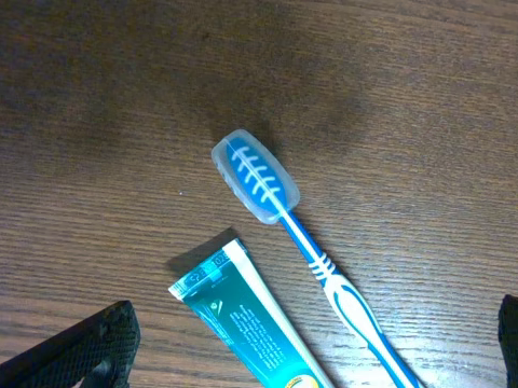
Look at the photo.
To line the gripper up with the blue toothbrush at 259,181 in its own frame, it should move 0.017 metres left and 0.022 metres up.
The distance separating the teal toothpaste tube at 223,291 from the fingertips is 0.061 metres.
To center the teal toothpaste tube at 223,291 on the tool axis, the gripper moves 0.034 metres left and 0.027 metres down.
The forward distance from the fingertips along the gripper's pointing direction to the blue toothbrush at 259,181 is 0.046 metres.
